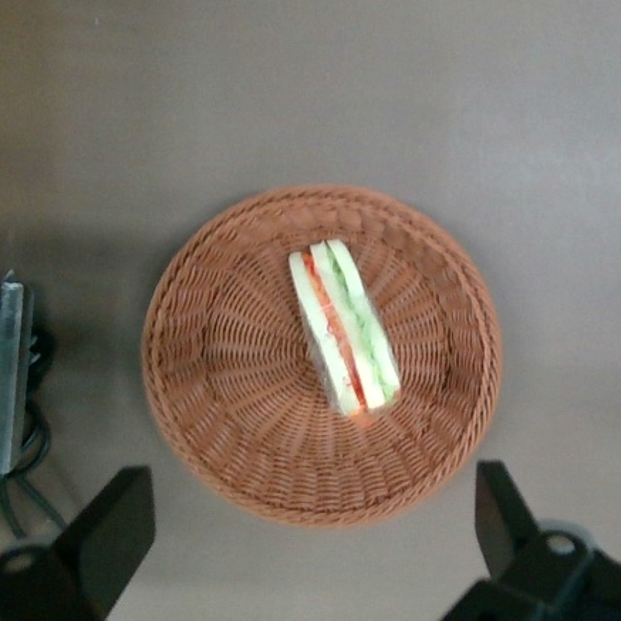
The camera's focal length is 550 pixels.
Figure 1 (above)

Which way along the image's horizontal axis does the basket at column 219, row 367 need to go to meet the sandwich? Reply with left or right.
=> right
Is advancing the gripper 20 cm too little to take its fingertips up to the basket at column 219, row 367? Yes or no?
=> yes
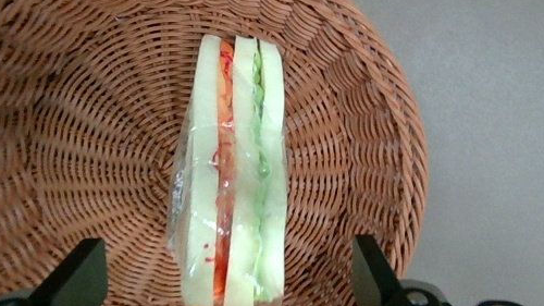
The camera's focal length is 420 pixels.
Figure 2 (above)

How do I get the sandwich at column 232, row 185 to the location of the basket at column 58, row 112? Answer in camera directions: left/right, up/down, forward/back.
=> left: 12.5 cm, up: 3.3 cm, forward: 7.8 cm
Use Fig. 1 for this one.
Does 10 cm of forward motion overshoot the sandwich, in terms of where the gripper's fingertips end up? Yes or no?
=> no
